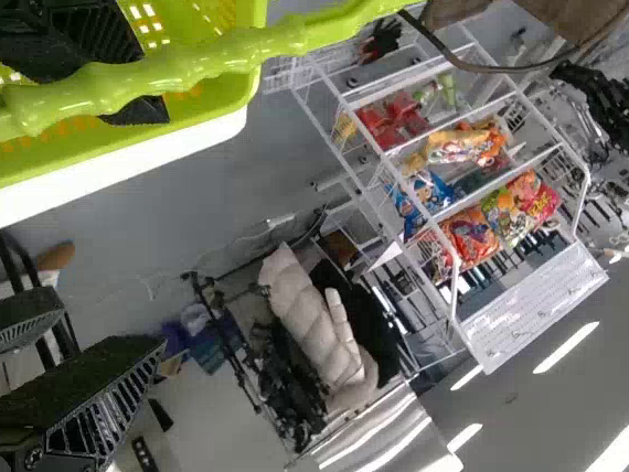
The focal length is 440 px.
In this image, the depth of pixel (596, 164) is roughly 121.2 inches.
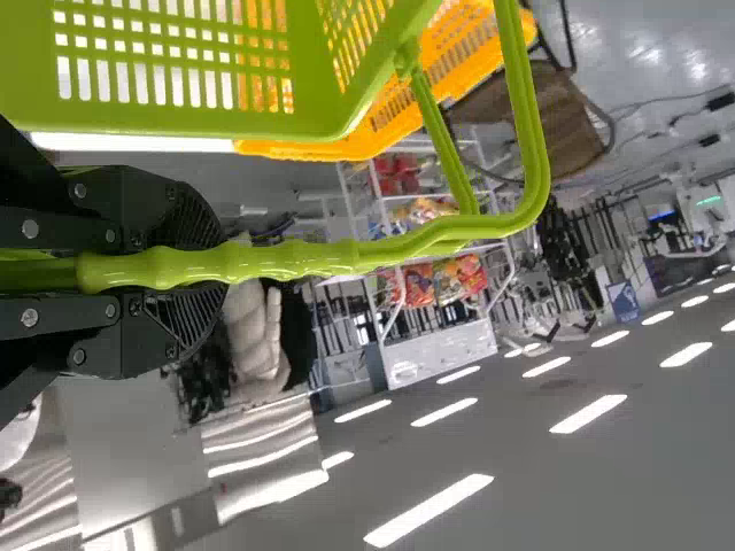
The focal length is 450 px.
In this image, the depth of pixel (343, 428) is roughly 301.5 inches.
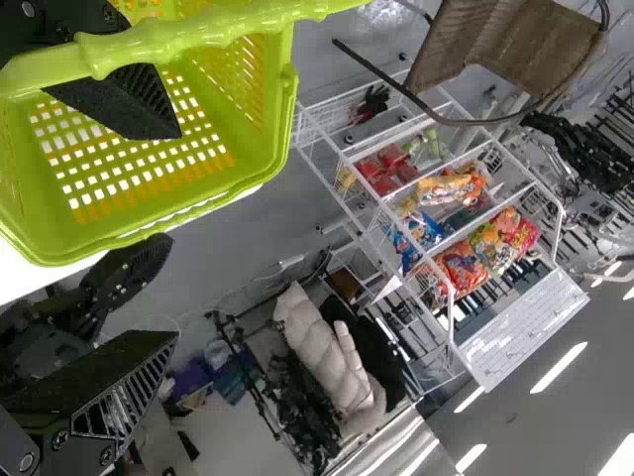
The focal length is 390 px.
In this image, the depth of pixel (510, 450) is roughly 182.9 inches.
